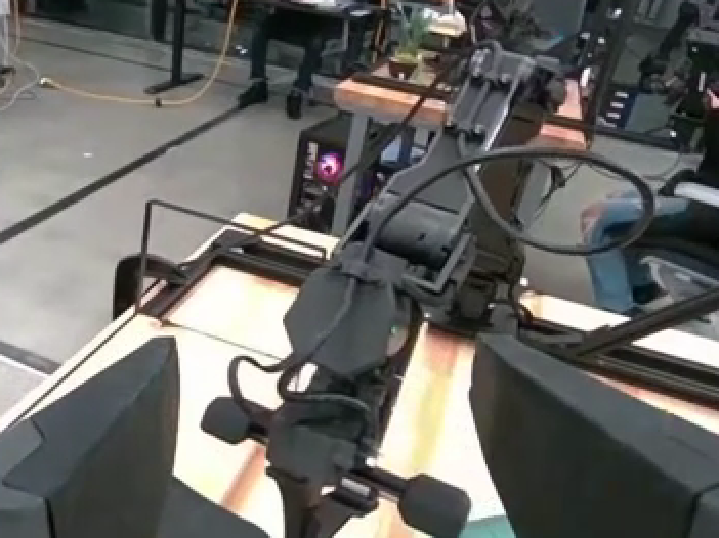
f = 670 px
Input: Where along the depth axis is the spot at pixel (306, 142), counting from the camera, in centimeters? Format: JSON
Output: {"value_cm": 293.5}
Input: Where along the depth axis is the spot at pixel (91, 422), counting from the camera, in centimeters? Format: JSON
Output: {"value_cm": 7.1}
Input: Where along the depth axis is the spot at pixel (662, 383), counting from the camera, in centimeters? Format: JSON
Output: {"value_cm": 90.7}
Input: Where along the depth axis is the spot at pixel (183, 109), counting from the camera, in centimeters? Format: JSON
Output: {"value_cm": 445.1}
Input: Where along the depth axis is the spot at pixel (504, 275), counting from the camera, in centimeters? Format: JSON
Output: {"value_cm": 87.7}
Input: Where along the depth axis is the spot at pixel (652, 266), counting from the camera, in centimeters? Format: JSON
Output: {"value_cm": 255.6}
